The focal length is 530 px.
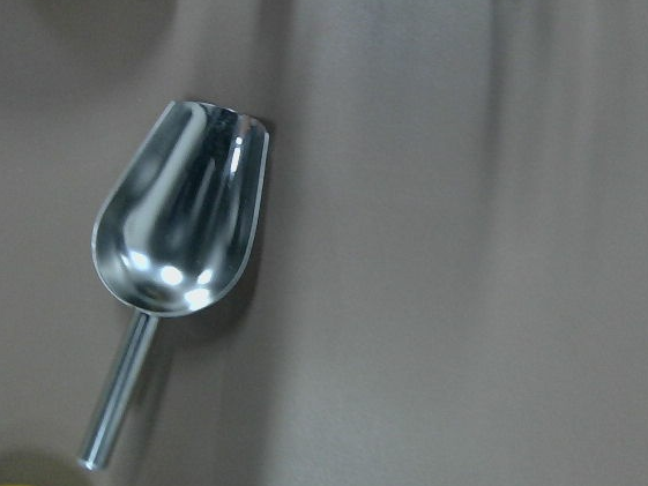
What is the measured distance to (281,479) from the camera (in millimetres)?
370

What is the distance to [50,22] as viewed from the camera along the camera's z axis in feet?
1.280

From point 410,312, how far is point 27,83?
32.1cm

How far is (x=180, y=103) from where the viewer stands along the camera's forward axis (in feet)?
1.194

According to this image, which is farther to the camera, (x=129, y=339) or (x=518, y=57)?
(x=518, y=57)

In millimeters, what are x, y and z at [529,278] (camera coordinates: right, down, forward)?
(141, 25, 365)

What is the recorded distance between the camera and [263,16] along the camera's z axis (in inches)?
15.02

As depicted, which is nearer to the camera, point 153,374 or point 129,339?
point 129,339

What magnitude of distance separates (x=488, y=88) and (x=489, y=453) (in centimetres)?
25.1

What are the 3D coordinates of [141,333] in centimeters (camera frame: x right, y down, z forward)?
(-11.3, 5.6, 33.3)

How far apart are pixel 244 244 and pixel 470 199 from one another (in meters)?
0.158

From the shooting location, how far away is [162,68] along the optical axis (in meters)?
0.384

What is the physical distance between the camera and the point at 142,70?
384 mm

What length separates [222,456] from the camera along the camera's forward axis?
0.373m

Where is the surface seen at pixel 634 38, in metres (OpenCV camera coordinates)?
(0.217, -0.143, 0.366)

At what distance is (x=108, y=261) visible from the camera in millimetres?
333

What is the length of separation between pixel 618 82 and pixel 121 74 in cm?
35.1

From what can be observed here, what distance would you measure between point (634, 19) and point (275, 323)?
33.0 centimetres

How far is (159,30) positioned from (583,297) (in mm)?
353

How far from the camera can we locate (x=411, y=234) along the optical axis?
0.370 meters
